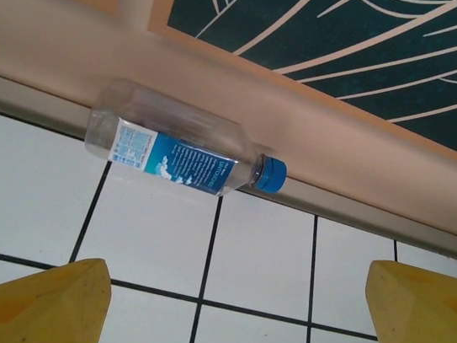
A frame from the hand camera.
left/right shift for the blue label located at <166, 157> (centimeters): left by 5.3
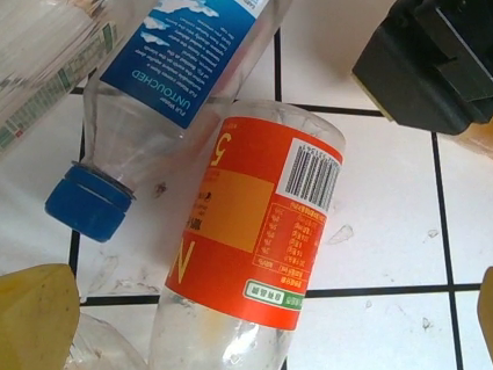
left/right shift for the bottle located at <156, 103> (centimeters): left by 4.8
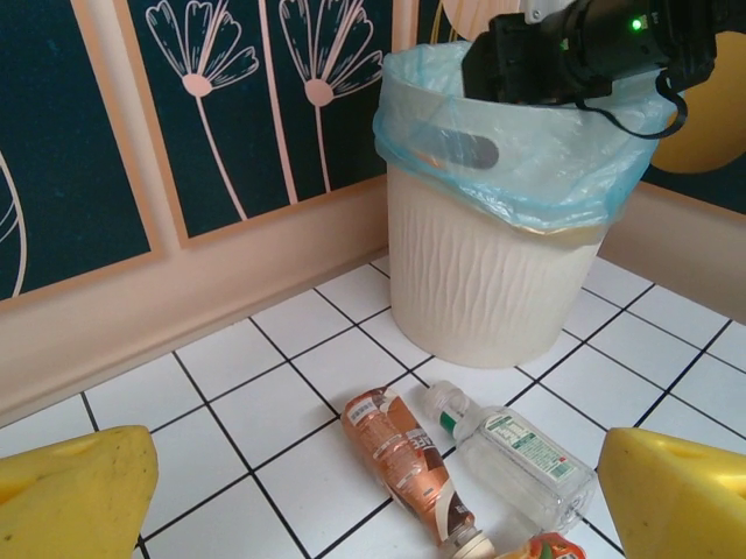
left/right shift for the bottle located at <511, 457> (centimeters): right by 11.1
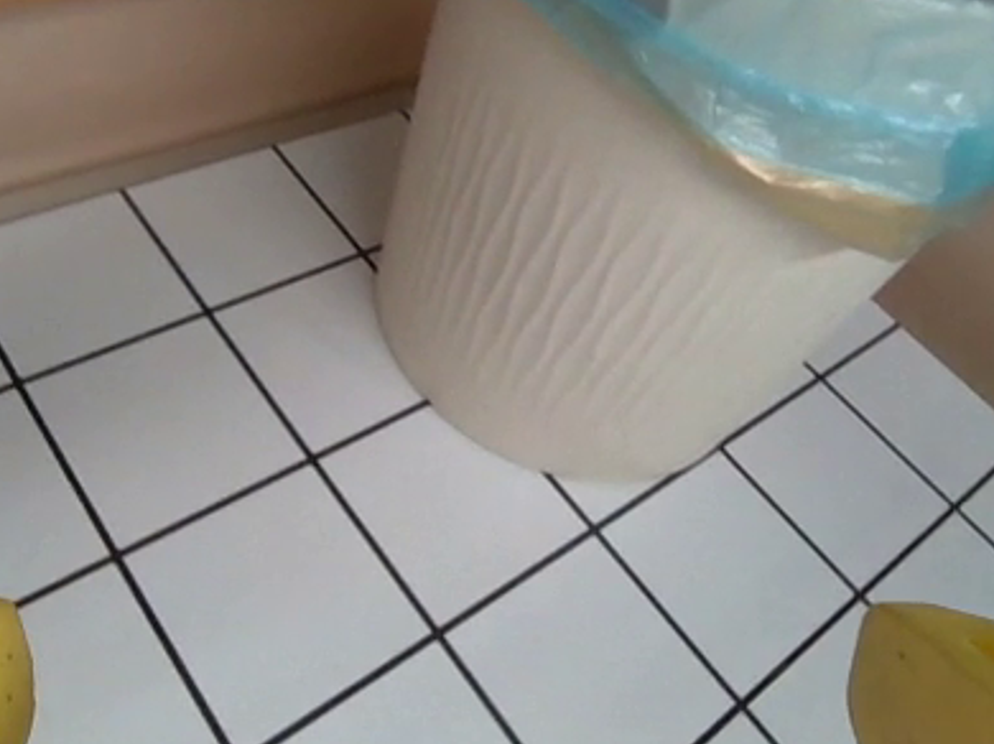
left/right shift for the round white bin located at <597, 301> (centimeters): right by 6.5
